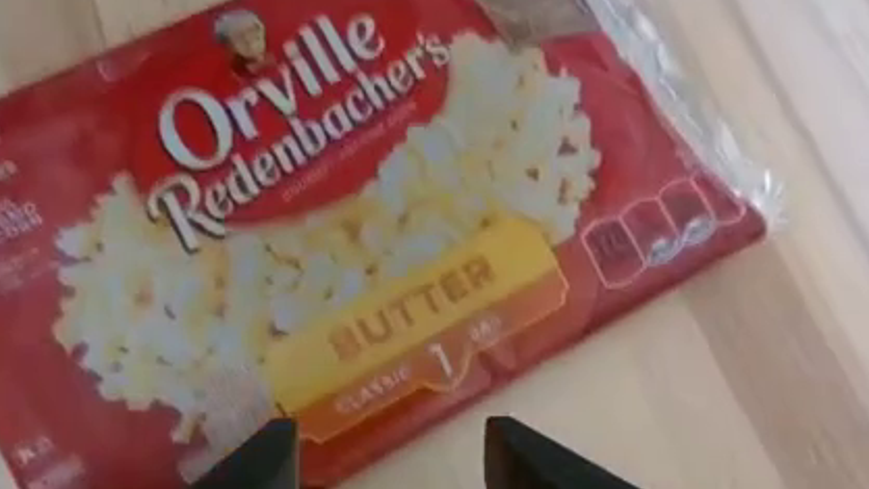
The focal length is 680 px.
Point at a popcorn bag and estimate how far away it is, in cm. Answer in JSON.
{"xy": [329, 200], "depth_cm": 13.5}
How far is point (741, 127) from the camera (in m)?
0.164
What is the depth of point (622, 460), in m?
0.139
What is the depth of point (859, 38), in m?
0.174
